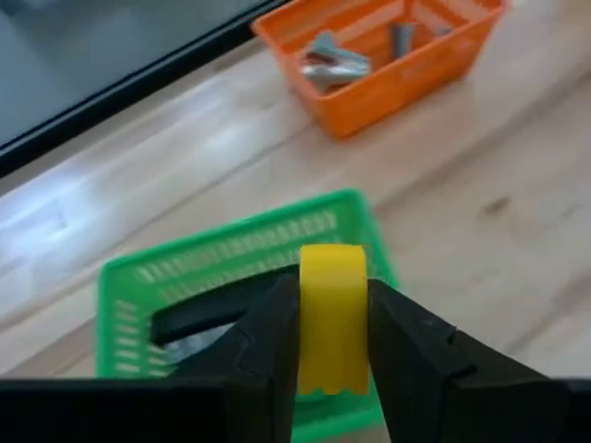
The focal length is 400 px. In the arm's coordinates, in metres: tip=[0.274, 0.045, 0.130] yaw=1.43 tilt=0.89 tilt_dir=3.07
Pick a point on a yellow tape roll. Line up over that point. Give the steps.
Yellow tape roll: pixel (332, 307)
Spot straight below the gripper: (332, 295)
Error right in the image ~ 0.000 m
Error up in the image ~ -0.007 m
Image right, in the arm's axes = (cos(yaw), sin(yaw)) = (cos(1.43), sin(1.43)) = (0.140, 0.990)
Image up, in the arm's axes = (-sin(yaw), cos(yaw)) = (-0.990, 0.140)
Move = error right * image right + error up * image up = 0.000 * (0.140, 0.990) + (-0.007) * (-0.990, 0.140) = (0.007, -0.001) m
New position = tip + move = (0.274, 0.045) + (0.007, -0.001) = (0.281, 0.044) m
Length of the move = sqrt(0.007**2 + (-0.001)**2) = 0.007 m
Lined up already (within 0.02 m)? 0.007 < 0.02, so yes
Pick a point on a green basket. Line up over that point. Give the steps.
Green basket: pixel (256, 267)
Spot straight below the gripper: (332, 295)
Error right in the image ~ -0.044 m
Error up in the image ~ 0.060 m
Image right, in the arm's axes = (cos(yaw), sin(yaw)) = (cos(1.43), sin(1.43)) = (0.140, 0.990)
Image up, in the arm's axes = (-sin(yaw), cos(yaw)) = (-0.990, 0.140)
Move = error right * image right + error up * image up = -0.044 * (0.140, 0.990) + 0.060 * (-0.990, 0.140) = (-0.066, -0.035) m
New position = tip + move = (0.274, 0.045) + (-0.066, -0.035) = (0.208, 0.010) m
Length of the move = sqrt((-0.066)**2 + (-0.035)**2) = 0.075 m
Lined up already (within 0.02 m)? 0.075 >= 0.02, so no
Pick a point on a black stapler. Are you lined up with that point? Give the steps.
Black stapler: pixel (191, 323)
Spot straight below the gripper: (332, 295)
Error right in the image ~ -0.077 m
Error up in the image ~ 0.025 m (measured in the arm's xy plane; from this camera angle, the point appears below the landing spot)
Image right, in the arm's axes = (cos(yaw), sin(yaw)) = (cos(1.43), sin(1.43)) = (0.140, 0.990)
Image up, in the arm's axes = (-sin(yaw), cos(yaw)) = (-0.990, 0.140)
Move = error right * image right + error up * image up = -0.077 * (0.140, 0.990) + 0.025 * (-0.990, 0.140) = (-0.036, -0.073) m
New position = tip + move = (0.274, 0.045) + (-0.036, -0.073) = (0.238, -0.028) m
Length of the move = sqrt((-0.036)**2 + (-0.073)**2) = 0.081 m
Lined up (within 0.02 m)? 0.081 >= 0.02, so no
